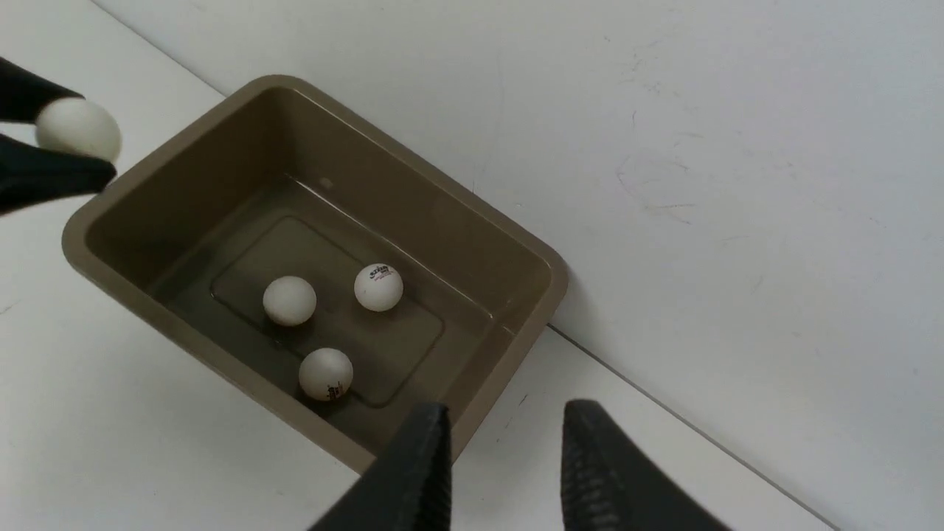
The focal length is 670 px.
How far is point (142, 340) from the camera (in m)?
0.511
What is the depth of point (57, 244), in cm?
52.9
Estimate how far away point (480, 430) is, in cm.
54.0
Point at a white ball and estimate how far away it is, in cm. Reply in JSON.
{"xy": [290, 299], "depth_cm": 50.7}
